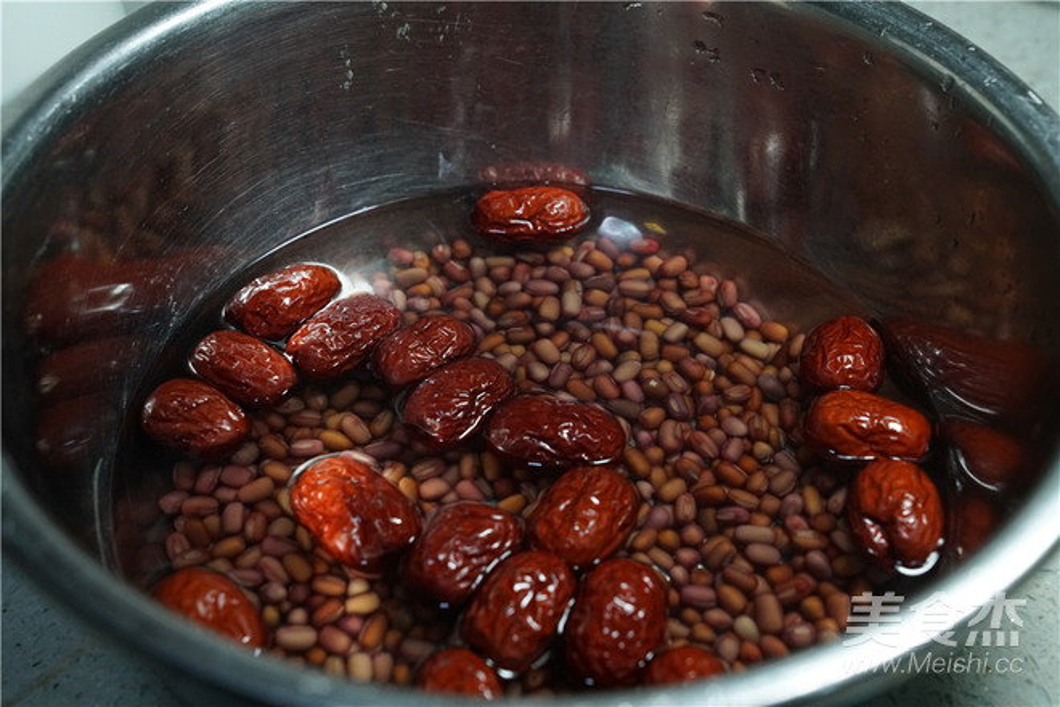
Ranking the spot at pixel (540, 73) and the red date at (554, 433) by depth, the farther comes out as the spot at pixel (540, 73).
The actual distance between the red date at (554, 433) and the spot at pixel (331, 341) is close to 0.069 meters.
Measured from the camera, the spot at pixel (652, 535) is 0.405 meters away.
